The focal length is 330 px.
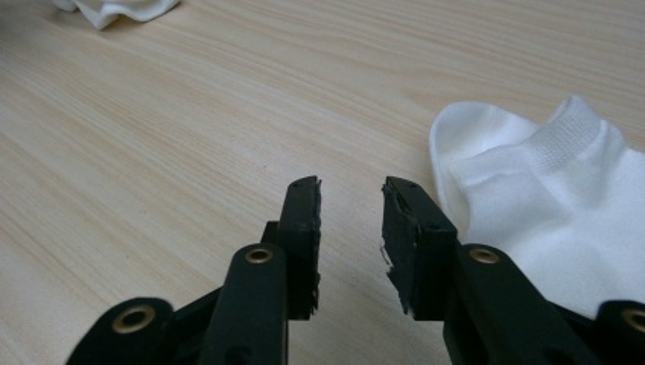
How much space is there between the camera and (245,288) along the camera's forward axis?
6.1cm

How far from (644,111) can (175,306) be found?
24.1cm

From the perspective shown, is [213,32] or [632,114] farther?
[213,32]

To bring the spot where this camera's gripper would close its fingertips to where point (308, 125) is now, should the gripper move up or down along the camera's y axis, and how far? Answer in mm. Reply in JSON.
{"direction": "up", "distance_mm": 39}

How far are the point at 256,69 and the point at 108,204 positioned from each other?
0.359ft

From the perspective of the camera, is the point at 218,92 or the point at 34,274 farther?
the point at 218,92

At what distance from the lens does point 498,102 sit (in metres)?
0.175

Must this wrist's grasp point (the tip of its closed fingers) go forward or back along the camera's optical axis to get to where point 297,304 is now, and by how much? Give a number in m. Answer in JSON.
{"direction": "back", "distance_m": 0.034}

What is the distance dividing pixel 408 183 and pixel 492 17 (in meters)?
0.186

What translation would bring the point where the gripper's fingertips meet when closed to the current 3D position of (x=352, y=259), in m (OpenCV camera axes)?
(0.004, 0.023, 0.022)

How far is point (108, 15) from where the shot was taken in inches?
9.07

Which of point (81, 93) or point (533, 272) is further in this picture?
point (81, 93)

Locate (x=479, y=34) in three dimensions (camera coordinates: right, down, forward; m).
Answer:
(0.100, -0.094, 0.207)

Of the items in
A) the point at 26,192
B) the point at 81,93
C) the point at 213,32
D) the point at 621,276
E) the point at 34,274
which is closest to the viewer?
the point at 621,276

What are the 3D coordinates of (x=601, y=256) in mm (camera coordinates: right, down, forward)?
(96, 25, 112)

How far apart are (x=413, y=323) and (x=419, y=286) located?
5.7cm

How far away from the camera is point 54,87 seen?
0.201 metres

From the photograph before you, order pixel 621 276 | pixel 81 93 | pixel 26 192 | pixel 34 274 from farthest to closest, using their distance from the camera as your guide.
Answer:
pixel 81 93
pixel 26 192
pixel 34 274
pixel 621 276

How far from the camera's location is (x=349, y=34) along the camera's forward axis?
0.213 metres

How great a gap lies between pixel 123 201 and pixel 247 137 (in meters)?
0.066

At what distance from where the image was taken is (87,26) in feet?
0.766

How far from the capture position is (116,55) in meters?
0.214

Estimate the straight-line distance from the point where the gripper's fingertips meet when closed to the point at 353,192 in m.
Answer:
0.039

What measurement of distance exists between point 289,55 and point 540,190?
15.5 centimetres

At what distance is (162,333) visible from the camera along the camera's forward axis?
5.5cm

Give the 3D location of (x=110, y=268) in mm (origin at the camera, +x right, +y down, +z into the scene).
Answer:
(-89, 36, 138)

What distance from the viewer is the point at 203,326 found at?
2.56 inches
